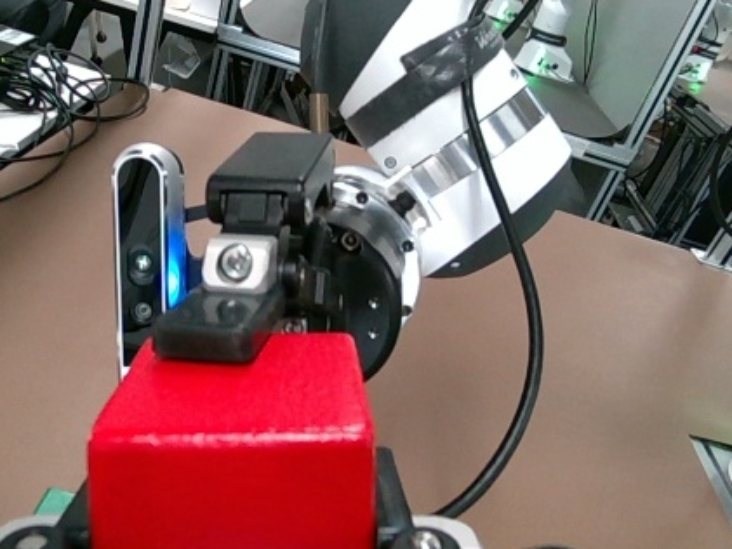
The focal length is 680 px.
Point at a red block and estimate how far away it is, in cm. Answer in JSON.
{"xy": [235, 471], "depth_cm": 10.6}
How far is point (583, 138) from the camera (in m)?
1.984
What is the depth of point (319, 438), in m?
0.108
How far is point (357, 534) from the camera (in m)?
0.108
